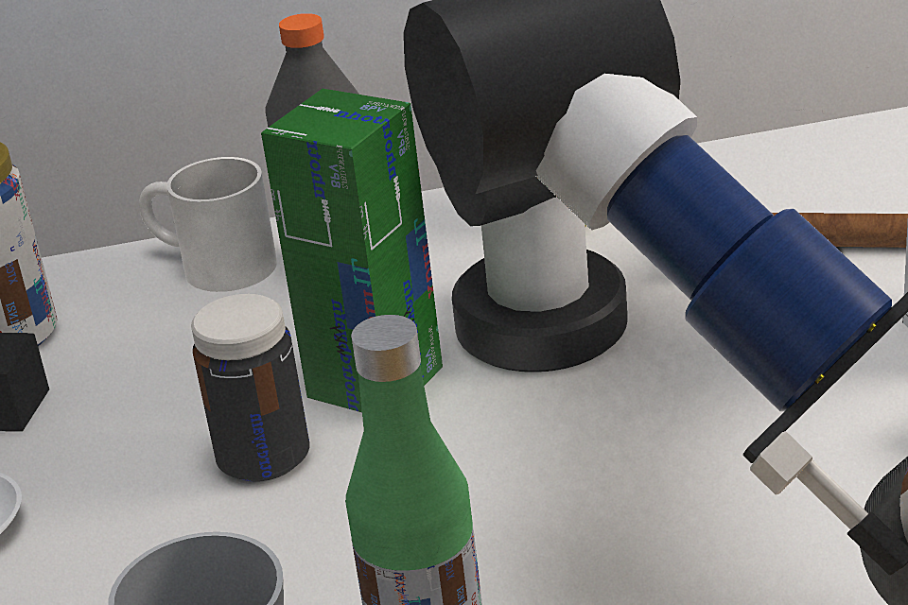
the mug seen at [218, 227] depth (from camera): 49 inches.
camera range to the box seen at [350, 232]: 41 inches.
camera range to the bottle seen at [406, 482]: 31 inches.
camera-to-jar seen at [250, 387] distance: 40 inches.
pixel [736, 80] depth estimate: 64 inches.
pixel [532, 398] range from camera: 44 inches.
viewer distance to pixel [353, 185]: 40 inches.
